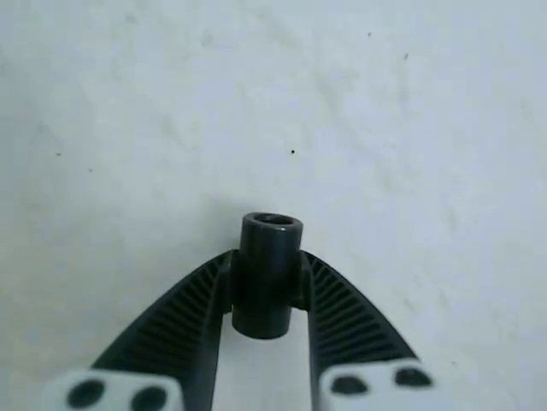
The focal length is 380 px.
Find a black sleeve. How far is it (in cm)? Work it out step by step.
Position in the image: (267, 272)
Endpoints: (270, 213), (270, 338)
Apparent size = 338 - 213 = 125 px
Actual size ≈ 3.8 cm
Depth = focal length × actual size / apparent size = 380 × 3.8 / 125 = 11.6 cm
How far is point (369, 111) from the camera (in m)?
0.134
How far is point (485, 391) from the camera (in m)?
0.140
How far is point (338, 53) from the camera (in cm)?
13.2
